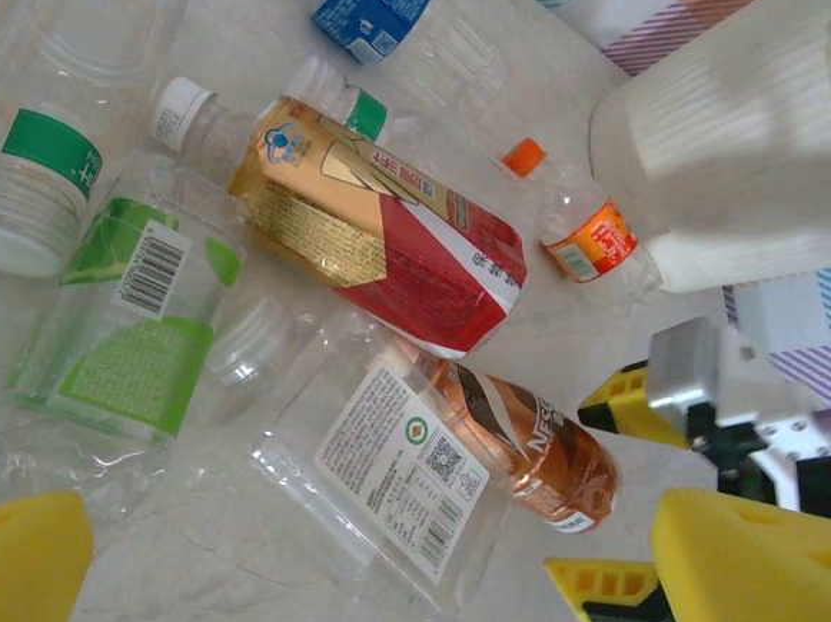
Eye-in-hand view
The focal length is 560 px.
Input: Which is farther from the gripper's fingertips, the small orange-capped bottle at (581,236) or the white label at (409,469)?
Output: the small orange-capped bottle
Input: In relation to the red-and-gold labelled bottle at (374,226), is the small orange-capped bottle at (581,236) right or left in the image?
Output: right
Input: The small orange-capped bottle at (581,236) is fixed. To meet it, should the red-and-gold labelled bottle at (374,226) go farther from the camera or closer to the camera? Reply with one of those two words.
Output: farther
Input: To get to the red-and-gold labelled bottle at (374,226), does the white label at (409,469) need to travel up or down in the frame?
Output: up
